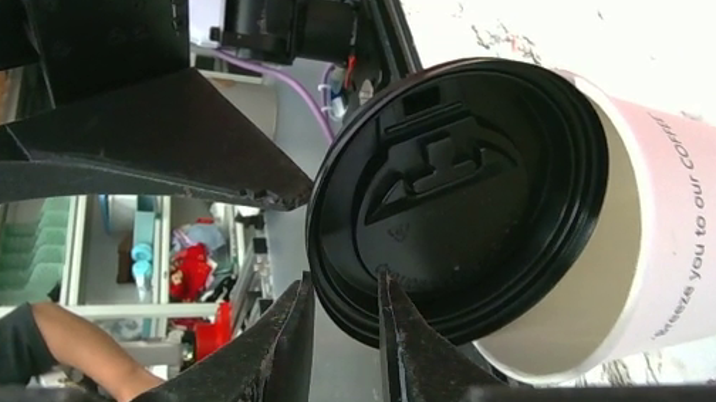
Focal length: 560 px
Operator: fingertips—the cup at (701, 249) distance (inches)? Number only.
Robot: 4
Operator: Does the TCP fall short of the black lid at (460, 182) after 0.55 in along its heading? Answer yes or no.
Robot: yes
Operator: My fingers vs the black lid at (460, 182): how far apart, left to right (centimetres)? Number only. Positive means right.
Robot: 3
